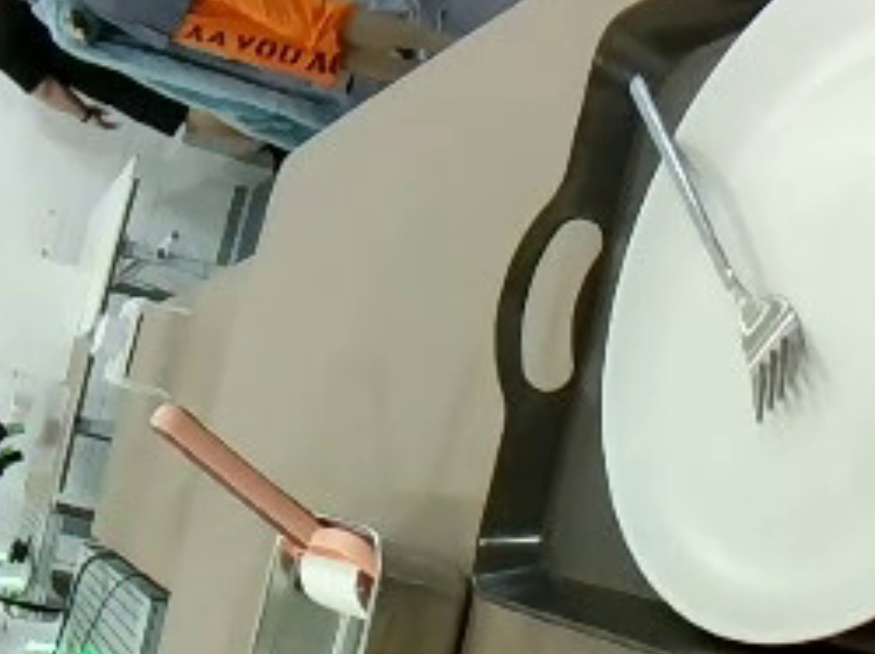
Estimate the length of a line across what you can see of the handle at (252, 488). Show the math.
Actual size ≈ 10.9 cm
Edges: (156, 409), (313, 538)
Size in pixels = √((313 − 156)² + (538 − 409)²) = 203 px
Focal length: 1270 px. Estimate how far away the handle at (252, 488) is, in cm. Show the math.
Depth = focal length × actual size / size in pixels = 1270 × 10.9 / 203 = 68.2 cm
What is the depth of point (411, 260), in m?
0.845
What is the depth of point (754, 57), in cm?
47.7
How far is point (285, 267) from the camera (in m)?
1.150
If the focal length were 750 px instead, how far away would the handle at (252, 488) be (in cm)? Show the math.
Depth = focal length × actual size / size in pixels = 750 × 10.9 / 203 = 40.3 cm
